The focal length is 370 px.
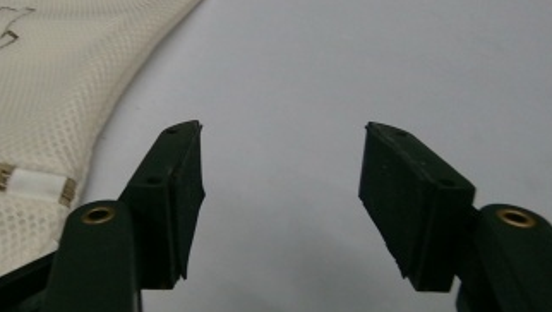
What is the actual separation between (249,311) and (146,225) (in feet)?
0.28

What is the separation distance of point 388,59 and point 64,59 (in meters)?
0.21

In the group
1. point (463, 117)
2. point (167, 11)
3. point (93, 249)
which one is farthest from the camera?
point (167, 11)

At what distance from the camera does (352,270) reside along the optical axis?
0.15 metres

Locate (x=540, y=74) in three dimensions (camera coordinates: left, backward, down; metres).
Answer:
(-0.158, -0.231, -0.049)

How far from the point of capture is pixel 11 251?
149mm

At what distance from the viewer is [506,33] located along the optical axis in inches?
10.11

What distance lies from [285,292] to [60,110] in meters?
0.16

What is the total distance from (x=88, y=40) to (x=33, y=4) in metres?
0.08

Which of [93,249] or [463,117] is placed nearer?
[93,249]

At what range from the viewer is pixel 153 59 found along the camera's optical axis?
0.23 metres

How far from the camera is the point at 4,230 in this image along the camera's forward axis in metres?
0.15

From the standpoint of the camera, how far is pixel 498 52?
244mm

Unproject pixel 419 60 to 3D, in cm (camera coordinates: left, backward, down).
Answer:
(-9.0, -23.8, -6.0)

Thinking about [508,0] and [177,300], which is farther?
[508,0]

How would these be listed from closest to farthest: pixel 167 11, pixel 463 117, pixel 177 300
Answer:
pixel 177 300 → pixel 463 117 → pixel 167 11

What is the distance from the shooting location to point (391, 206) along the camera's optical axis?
8.5cm

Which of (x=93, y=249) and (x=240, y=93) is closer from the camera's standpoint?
(x=93, y=249)

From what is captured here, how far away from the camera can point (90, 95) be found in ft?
0.69

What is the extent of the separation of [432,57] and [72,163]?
8.65 inches

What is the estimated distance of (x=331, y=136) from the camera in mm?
198

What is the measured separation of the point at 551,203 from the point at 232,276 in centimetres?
14.5

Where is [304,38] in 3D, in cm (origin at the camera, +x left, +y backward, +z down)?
(-1.9, -25.1, -8.0)
